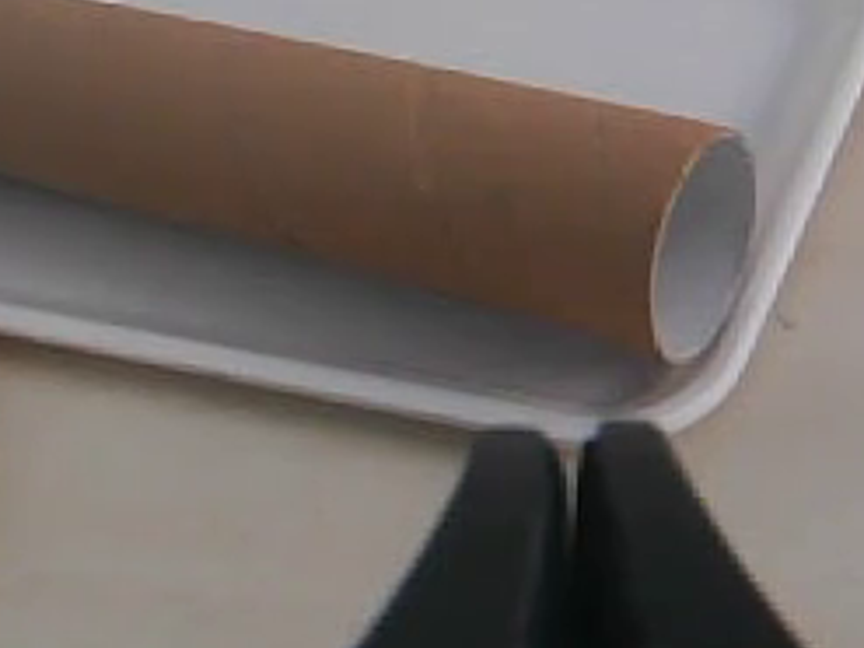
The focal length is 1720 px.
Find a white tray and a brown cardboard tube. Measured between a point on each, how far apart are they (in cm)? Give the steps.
White tray: pixel (746, 36), depth ≈ 49.2 cm
Brown cardboard tube: pixel (592, 215), depth ≈ 35.4 cm
Difference across the image ≈ 6.1 cm
Depth difference = 49.2 − 35.4 = 13.8 cm
Distance = √(difference across the image² + depth difference²) = √(6.1² + 13.8²) = 15.1 cm
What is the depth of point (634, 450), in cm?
11.2
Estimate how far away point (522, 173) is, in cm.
36.4
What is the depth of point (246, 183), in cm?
39.4
